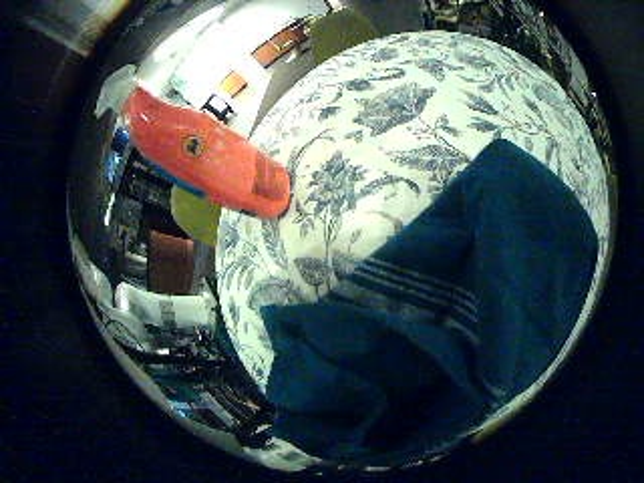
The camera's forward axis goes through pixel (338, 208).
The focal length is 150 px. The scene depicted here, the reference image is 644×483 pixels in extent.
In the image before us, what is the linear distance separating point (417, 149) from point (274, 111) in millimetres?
325

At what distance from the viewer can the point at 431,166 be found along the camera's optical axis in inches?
5.39

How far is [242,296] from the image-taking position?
0.582 ft

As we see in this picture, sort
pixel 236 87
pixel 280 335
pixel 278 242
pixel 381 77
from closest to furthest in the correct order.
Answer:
pixel 280 335
pixel 278 242
pixel 381 77
pixel 236 87

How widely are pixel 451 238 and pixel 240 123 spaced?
3.403 meters

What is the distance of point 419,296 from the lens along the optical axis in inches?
3.78

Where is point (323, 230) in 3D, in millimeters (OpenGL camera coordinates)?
(-22, -31, -162)

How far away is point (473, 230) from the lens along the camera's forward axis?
65 millimetres

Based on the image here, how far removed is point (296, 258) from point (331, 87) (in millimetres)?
292

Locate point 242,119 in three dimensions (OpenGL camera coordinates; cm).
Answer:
(-198.4, 162.0, -238.4)

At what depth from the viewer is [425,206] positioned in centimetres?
12.9

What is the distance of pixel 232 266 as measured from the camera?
0.668 ft

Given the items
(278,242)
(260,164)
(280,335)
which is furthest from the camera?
(278,242)

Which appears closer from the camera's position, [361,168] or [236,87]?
[361,168]

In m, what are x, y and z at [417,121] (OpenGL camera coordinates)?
(0.089, 0.097, -0.157)

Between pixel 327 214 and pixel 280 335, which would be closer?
pixel 280 335

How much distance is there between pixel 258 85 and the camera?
288.2cm

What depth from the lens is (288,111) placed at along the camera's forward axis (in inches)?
10.61

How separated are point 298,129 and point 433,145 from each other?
20.5 cm

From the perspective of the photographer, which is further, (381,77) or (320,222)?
(381,77)

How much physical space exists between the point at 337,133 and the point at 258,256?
203mm

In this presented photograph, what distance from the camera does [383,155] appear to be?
16.1 cm

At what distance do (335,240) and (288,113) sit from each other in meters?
0.265
